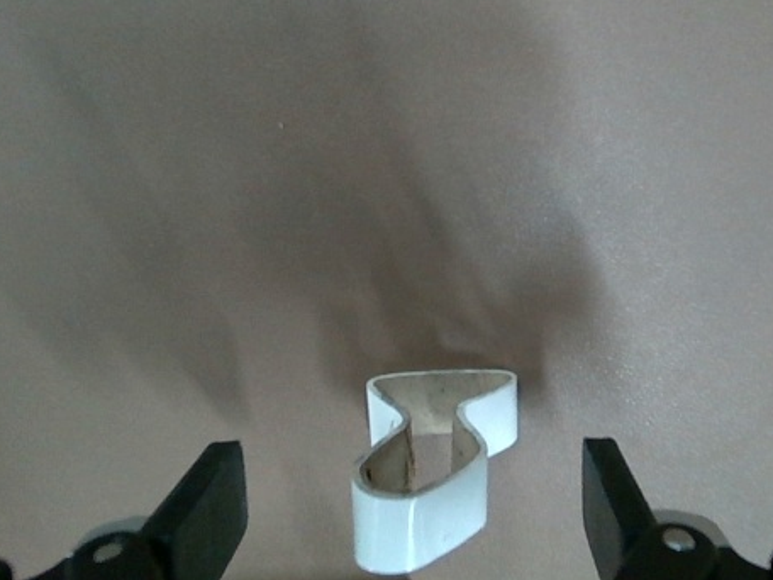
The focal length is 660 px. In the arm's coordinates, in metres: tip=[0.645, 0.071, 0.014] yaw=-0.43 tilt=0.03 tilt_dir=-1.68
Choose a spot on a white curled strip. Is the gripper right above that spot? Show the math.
White curled strip: at (409, 526)
Going straight down, the gripper lands at: (413, 458)
Offset right in the image ~ 0.001 m
Offset up in the image ~ 0.007 m, after correcting for the viewing angle (in raw pixels, the point is below the landing spot)
Image right, in the arm's axes = (cos(yaw), sin(yaw)) = (cos(-0.43), sin(-0.43)) = (0.909, -0.417)
Image up, in the arm's axes = (-sin(yaw), cos(yaw)) = (0.417, 0.909)
Move = offset right * image right + offset up * image up = 0.001 * (0.909, -0.417) + 0.007 * (0.417, 0.909) = (0.004, 0.006) m
Goal = tip + move = (0.645, 0.071) + (0.004, 0.006) = (0.649, 0.077) m
Distance to move = sqrt(0.004**2 + 0.006**2) = 0.007 m
Lined up (within 0.02 m)? 0.007 < 0.02, so yes
